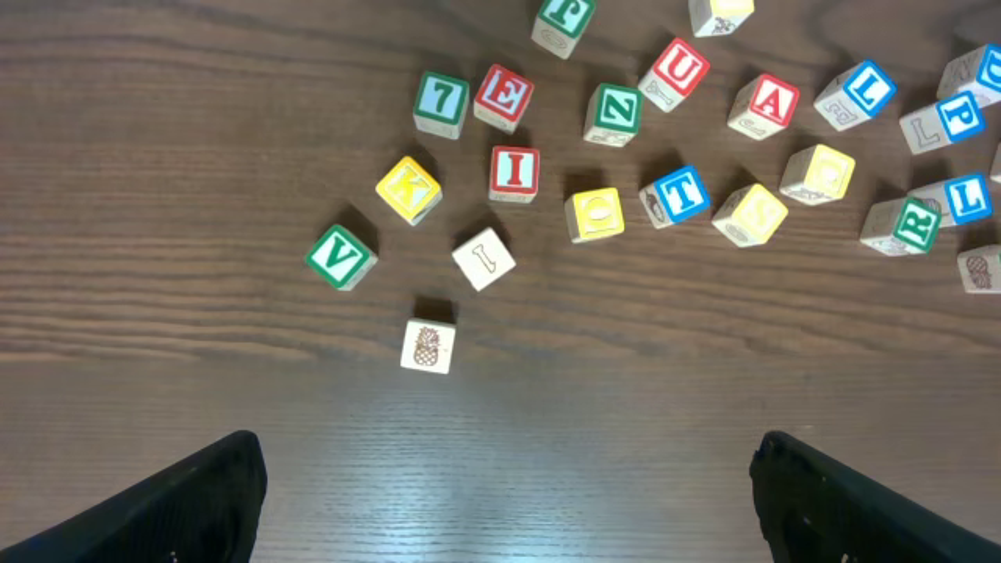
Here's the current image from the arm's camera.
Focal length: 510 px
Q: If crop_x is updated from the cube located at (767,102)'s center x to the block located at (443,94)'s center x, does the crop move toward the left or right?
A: left
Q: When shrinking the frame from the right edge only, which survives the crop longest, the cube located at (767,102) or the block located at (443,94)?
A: the block
